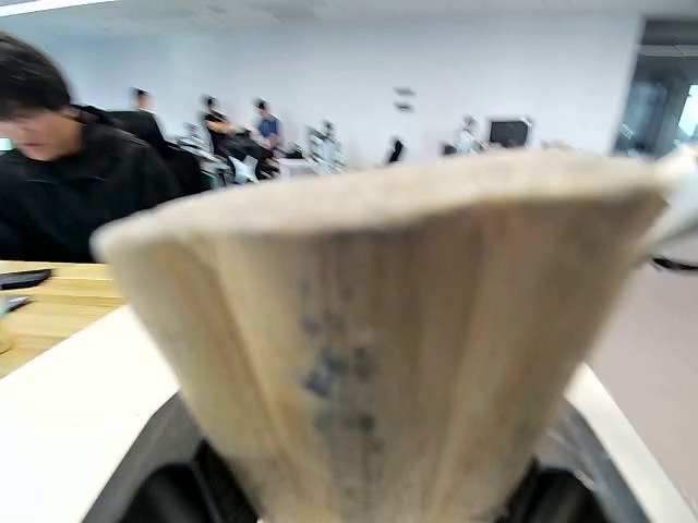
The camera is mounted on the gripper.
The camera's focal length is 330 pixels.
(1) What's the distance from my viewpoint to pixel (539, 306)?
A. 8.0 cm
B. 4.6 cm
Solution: B
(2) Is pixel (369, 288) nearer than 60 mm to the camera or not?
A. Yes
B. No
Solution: A
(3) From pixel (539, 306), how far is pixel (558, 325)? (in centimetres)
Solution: 0.4 cm
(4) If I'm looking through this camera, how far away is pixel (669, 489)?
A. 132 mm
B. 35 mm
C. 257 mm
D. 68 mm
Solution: C
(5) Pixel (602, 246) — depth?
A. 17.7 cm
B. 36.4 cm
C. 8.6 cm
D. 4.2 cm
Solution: D
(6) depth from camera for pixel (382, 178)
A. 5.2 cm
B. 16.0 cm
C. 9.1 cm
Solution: A
